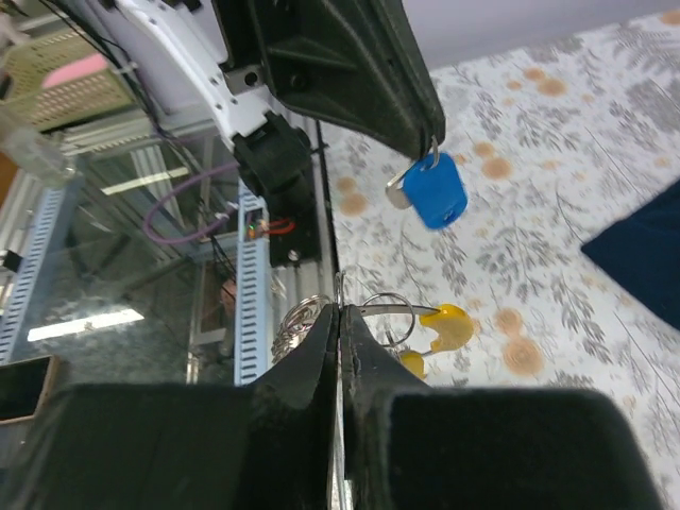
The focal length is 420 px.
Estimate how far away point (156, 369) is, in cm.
51.4
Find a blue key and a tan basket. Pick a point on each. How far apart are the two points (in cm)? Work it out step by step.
Blue key: pixel (432, 188), depth ≈ 14.8 cm
Tan basket: pixel (96, 95), depth ≈ 80.3 cm
Gap across the image ≈ 59.4 cm
Depth gap = 80.3 - 14.8 = 65.5 cm
Total distance = √(gap across the image² + depth gap²) = √(59.4² + 65.5²) = 88.4 cm
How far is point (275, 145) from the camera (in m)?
0.475
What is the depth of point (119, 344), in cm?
54.4
